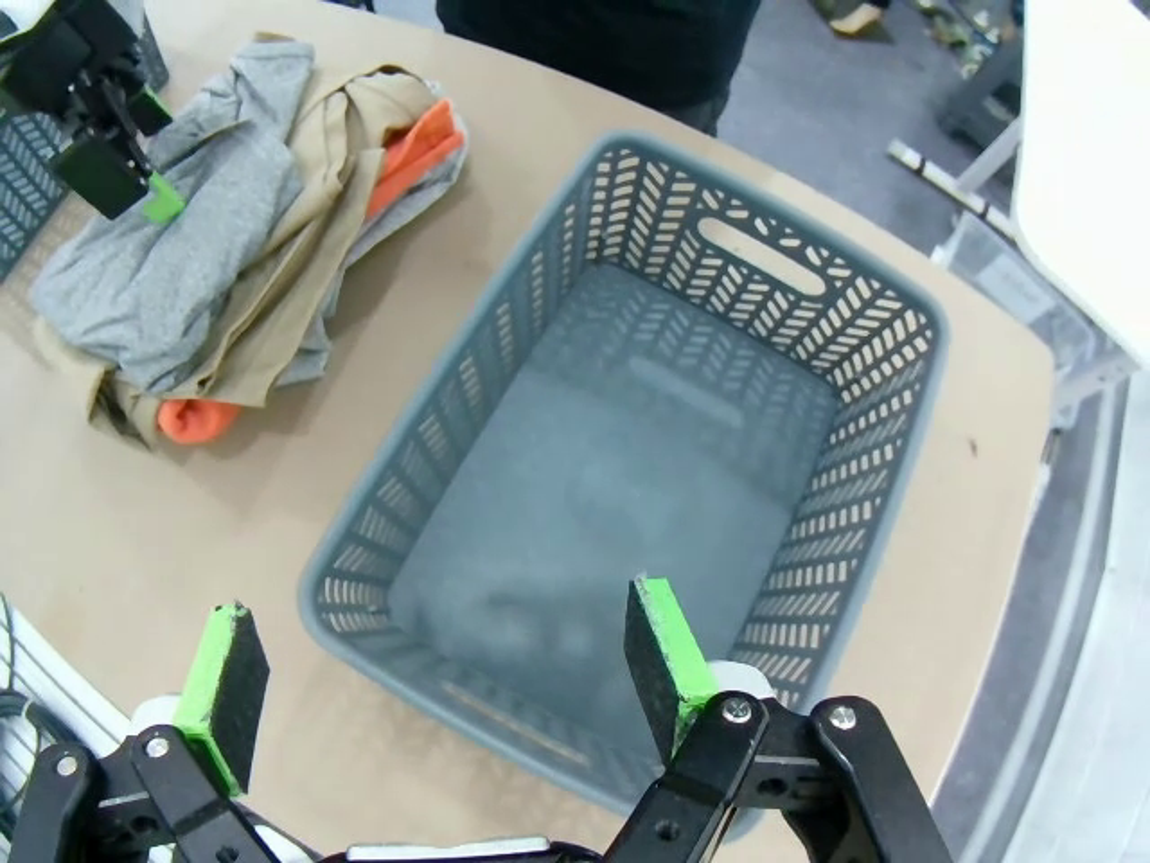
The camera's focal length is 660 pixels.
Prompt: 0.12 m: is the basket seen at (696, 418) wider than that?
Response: yep

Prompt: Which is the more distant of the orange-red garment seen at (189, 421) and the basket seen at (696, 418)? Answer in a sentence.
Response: Of the orange-red garment seen at (189, 421) and the basket seen at (696, 418), the more remote from the camera is the basket.

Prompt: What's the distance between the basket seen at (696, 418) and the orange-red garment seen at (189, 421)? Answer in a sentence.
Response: A straight line from the basket seen at (696, 418) to the orange-red garment seen at (189, 421) would be 0.312 m long.

